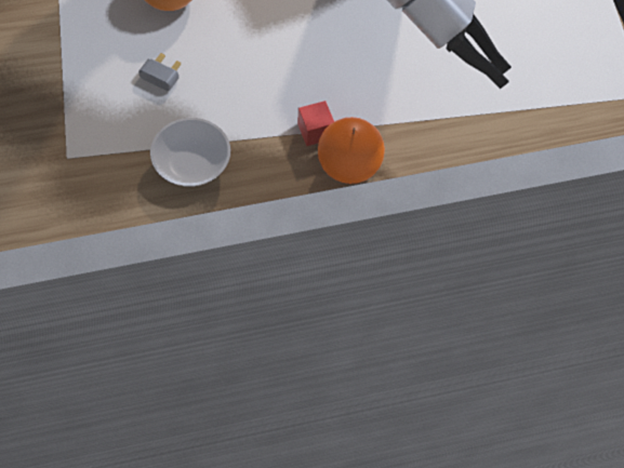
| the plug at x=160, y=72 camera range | 1220 mm. |
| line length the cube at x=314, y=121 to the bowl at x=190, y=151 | 143 mm. |
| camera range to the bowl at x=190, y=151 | 1188 mm. |
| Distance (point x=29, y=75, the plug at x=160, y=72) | 156 mm. |
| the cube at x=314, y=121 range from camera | 1178 mm. |
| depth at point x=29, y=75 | 1233 mm. |
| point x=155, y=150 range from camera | 1166 mm. |
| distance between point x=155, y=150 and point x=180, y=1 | 201 mm. |
